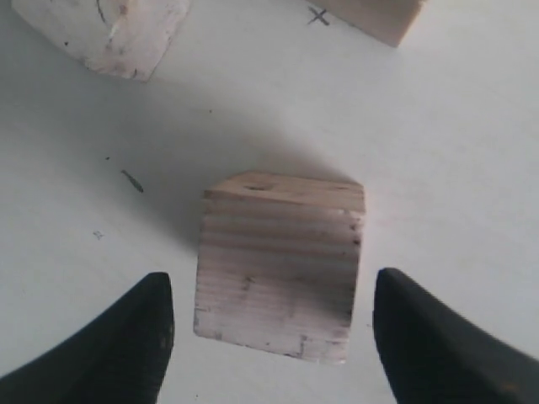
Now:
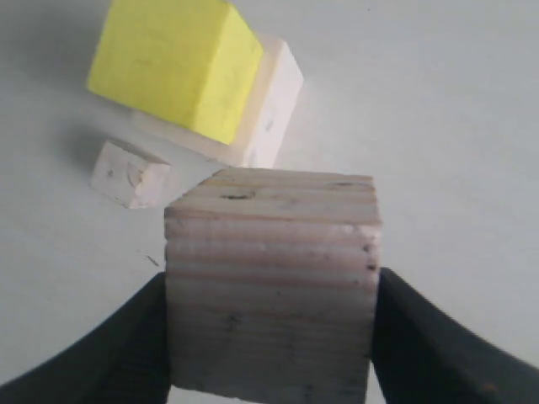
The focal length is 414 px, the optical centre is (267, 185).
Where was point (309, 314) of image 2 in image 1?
moved
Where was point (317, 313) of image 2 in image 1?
moved
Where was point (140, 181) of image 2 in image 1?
[122, 13]
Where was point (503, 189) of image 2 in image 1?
out of view
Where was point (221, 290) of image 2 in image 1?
moved
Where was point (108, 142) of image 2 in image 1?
out of view
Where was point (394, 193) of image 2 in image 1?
out of view
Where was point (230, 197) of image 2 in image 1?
moved
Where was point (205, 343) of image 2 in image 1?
moved
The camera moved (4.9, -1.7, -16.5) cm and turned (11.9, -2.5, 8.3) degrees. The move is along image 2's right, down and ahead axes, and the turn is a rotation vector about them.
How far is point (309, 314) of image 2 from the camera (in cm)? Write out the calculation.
In image 1: it moved, so can't triangulate
Depth by eye ≈ 9.3 cm
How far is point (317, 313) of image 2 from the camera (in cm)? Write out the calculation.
In image 1: it moved, so can't triangulate
Depth by eye ≈ 9.3 cm
